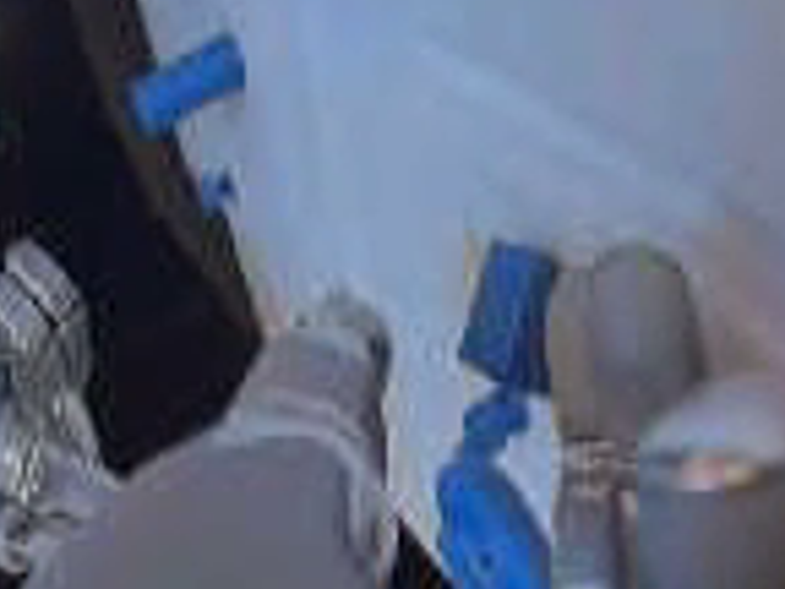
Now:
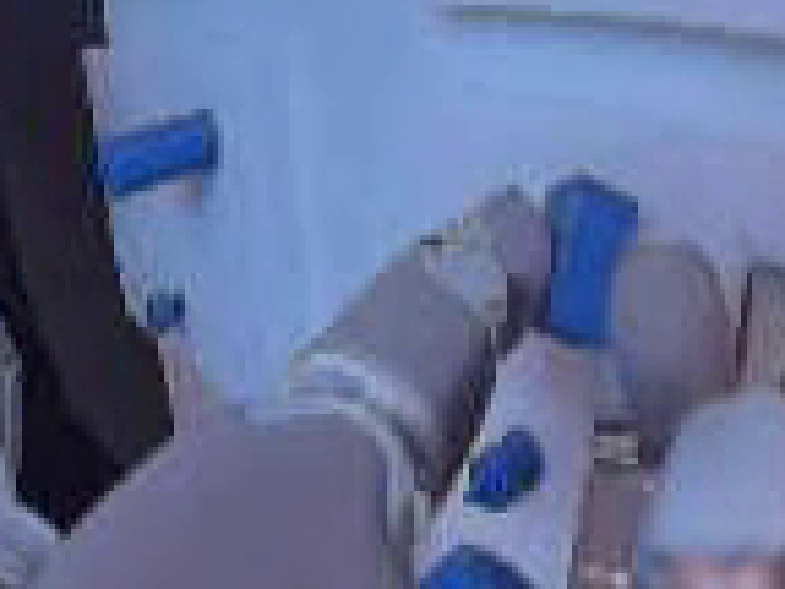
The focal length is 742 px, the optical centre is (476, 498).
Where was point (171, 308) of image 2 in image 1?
[225, 187]
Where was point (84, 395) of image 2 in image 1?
[162, 211]
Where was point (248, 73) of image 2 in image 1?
[265, 9]
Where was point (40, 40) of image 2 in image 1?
out of view
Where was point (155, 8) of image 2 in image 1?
out of view
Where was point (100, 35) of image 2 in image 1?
out of view
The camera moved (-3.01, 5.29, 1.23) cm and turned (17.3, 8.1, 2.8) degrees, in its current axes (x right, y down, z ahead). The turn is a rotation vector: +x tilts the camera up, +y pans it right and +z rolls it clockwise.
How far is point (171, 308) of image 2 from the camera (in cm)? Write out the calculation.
Match in image 1: (225, 187)
Lens distortion: too large to triangulate
Estimated depth ≈ 26.8 cm
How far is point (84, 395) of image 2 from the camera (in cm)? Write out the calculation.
Match in image 1: (162, 211)
Lens distortion: too large to triangulate
Estimated depth ≈ 47.8 cm
